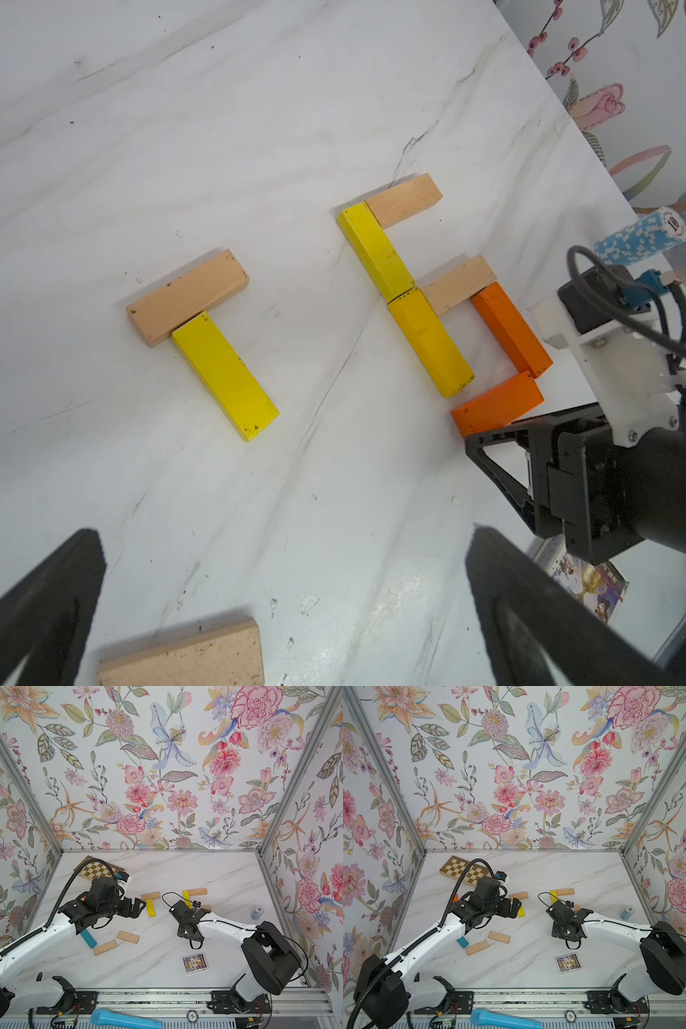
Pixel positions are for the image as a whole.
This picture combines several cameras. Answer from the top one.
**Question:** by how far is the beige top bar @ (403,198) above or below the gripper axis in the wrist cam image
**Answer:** 2.9 cm up

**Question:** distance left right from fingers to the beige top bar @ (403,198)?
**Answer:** 11.3 cm to the right

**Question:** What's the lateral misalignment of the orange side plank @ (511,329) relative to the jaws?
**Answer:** 20.9 cm to the right

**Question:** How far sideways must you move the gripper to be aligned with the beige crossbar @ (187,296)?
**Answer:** 7.3 cm to the left

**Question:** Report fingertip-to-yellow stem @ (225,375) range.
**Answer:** Approximately 18.4 cm

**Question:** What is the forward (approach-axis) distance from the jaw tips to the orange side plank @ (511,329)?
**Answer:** Approximately 26.1 cm

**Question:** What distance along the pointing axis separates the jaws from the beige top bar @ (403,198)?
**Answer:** Approximately 32.8 cm

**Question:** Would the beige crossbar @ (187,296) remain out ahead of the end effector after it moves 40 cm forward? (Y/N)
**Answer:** N

